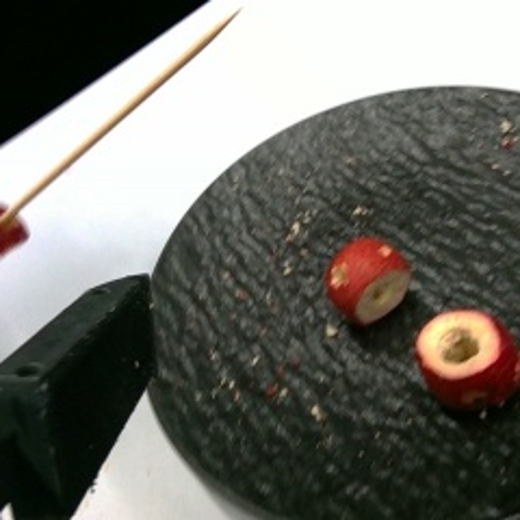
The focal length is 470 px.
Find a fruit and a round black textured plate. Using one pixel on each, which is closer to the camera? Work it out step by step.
Fruit: at (367, 276), depth ≈ 16.0 cm
Round black textured plate: at (492, 178), depth ≈ 20.1 cm
Comparison: 16.0 < 20.1
Closer: fruit
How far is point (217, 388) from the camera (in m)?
0.177
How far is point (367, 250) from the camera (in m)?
0.166
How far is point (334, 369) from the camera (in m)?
0.173
